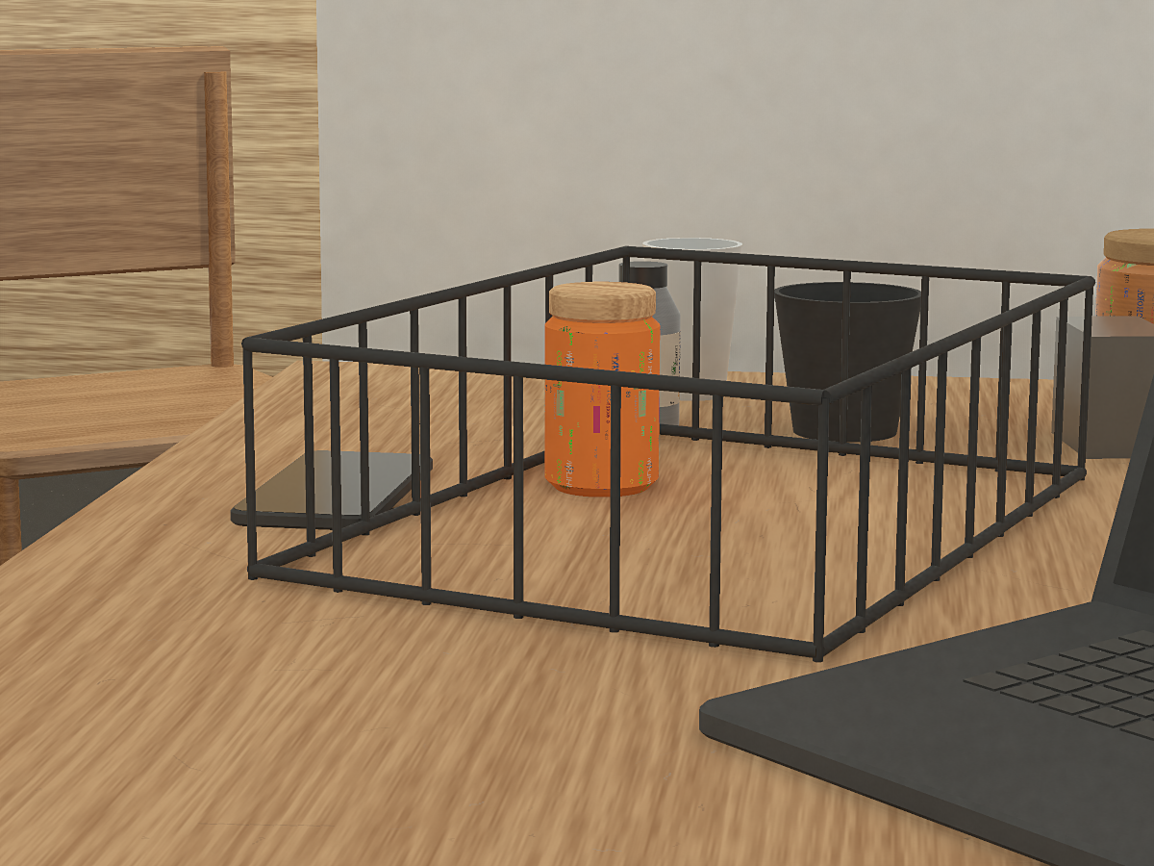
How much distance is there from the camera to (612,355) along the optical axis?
128.5cm

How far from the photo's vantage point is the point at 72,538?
3.974ft

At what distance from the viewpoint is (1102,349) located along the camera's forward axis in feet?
4.579

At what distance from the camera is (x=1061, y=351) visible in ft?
4.237

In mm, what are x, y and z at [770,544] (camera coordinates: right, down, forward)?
(97, 55, 1204)

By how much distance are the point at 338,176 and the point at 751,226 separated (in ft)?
1.038

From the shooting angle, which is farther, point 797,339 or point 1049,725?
point 797,339

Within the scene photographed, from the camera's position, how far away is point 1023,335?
179.4 centimetres

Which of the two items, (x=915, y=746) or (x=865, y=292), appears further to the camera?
(x=865, y=292)

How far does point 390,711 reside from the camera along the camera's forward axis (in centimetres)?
93.9

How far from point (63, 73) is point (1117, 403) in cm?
174.9

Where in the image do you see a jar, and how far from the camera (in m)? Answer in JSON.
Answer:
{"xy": [583, 410], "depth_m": 1.292}

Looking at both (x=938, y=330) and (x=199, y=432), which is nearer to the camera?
(x=199, y=432)

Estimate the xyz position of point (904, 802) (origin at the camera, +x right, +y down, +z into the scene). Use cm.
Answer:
(11.2, 12.7, 82.9)

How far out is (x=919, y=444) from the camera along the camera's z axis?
139.1 cm

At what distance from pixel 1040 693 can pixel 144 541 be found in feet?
1.597

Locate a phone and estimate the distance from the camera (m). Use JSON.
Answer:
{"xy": [289, 491], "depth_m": 1.281}

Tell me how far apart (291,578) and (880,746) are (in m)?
0.355

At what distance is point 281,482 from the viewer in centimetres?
130.1
